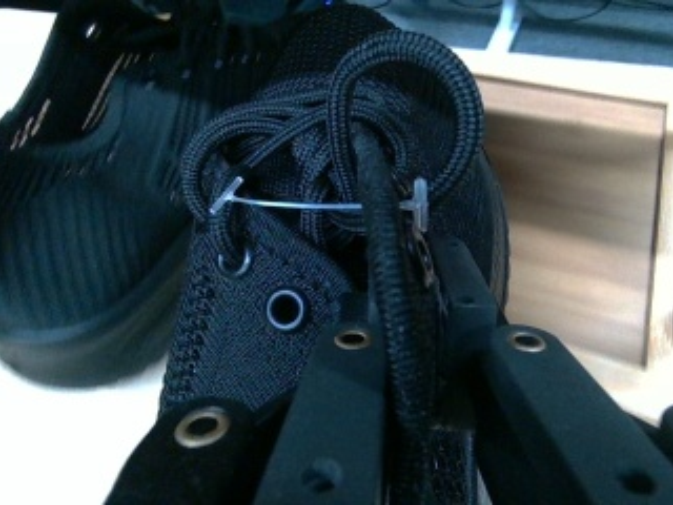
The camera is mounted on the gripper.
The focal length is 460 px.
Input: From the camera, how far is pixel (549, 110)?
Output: Maybe 288 mm.
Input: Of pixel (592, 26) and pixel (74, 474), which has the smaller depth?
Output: pixel (74, 474)
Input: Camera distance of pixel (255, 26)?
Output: 238 mm.
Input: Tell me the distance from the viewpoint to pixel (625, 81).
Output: Approximately 292 mm.
